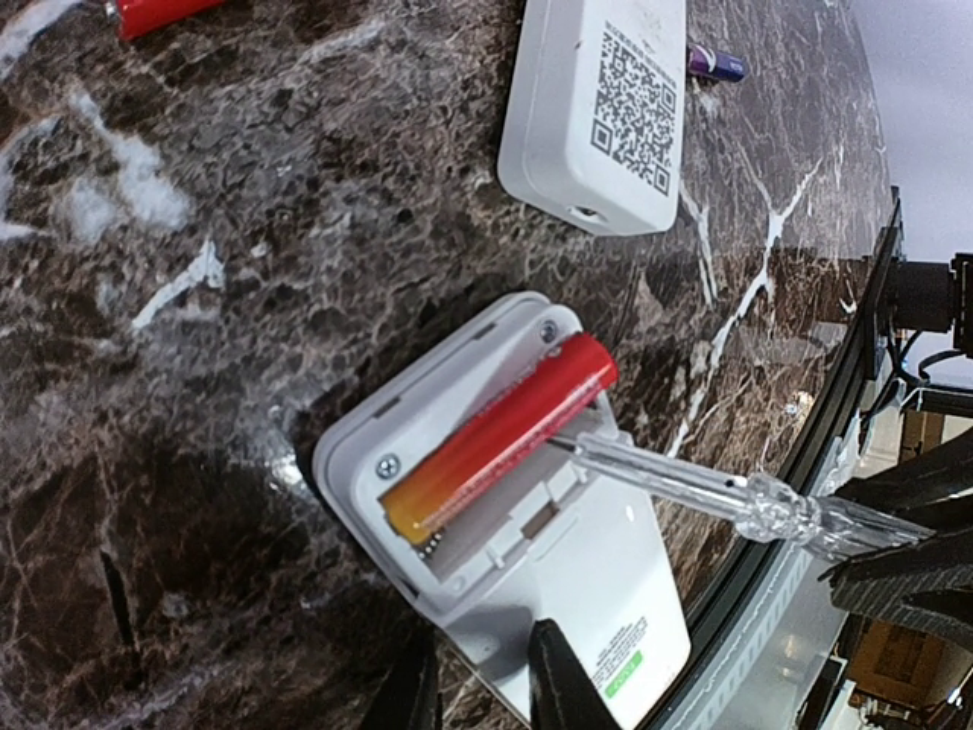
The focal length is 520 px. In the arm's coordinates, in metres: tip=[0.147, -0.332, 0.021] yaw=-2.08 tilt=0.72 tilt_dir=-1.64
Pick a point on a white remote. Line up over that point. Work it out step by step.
White remote: at (610, 593)
Going straight down, the gripper lands at: (485, 643)
Gap right in the picture ~ 0.032 m
Gap up in the picture ~ 0.001 m
Picture right, in the arm's axes = (cos(yaw), sin(yaw)) = (cos(-2.08), sin(-2.08)) = (-0.487, -0.873)
Picture up, in the arm's axes = (-sin(yaw), cos(yaw)) = (0.873, -0.487)
Move = gap right * picture right + gap up * picture up = 0.032 * (-0.487, -0.873) + 0.001 * (0.873, -0.487) = (-0.015, -0.028) m
New position = tip + move = (0.147, -0.332) + (-0.015, -0.028) = (0.132, -0.360) m
Distance to move = sqrt((-0.015)**2 + (-0.028)**2) = 0.032 m
Lined up before the move (within 0.02 m)? 0.032 >= 0.02, so no
